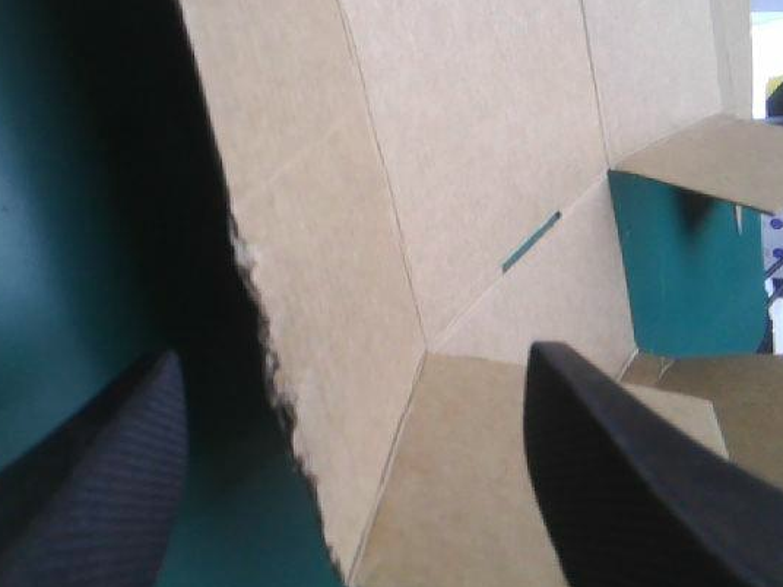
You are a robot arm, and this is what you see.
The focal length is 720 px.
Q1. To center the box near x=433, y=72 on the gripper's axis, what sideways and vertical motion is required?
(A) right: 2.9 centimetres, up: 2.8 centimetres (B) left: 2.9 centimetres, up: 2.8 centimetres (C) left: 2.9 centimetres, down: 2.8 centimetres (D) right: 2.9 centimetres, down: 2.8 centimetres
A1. (A)

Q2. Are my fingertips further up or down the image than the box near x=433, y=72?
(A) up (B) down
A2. (B)

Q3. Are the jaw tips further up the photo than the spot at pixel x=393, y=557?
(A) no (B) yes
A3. (B)

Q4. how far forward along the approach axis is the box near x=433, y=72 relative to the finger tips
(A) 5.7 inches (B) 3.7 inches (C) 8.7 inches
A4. (A)

